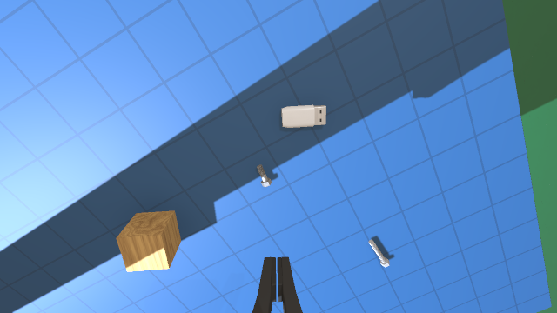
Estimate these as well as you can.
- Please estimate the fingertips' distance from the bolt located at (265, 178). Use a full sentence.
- The straight-line distance between the gripper tips and the bolt located at (265, 178) is 12.1 centimetres.
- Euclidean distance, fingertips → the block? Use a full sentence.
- The straight-line distance between the gripper tips and the block is 15.3 centimetres.
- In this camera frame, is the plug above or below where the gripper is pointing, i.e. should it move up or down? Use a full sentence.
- To face the plug head-on, the arm should shift in its camera frame up.
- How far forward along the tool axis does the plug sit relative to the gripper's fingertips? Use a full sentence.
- In the gripper's forward direction, the gap from the tips to the plug measures 10.8 centimetres.
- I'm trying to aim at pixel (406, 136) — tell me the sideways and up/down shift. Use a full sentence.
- The planar move that aligns the end effector with pixel (406, 136) is 13.8 centimetres right and 6.1 centimetres up.
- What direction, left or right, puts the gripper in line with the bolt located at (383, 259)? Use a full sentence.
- Relative to the end effector, the bolt located at (383, 259) falls on the right.
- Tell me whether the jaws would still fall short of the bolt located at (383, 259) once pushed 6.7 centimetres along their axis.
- yep
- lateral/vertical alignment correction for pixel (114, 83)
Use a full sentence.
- The alignment correction needed for pixel (114, 83) in the gripper's own frame is 14.5 centimetres left and 11.3 centimetres up.
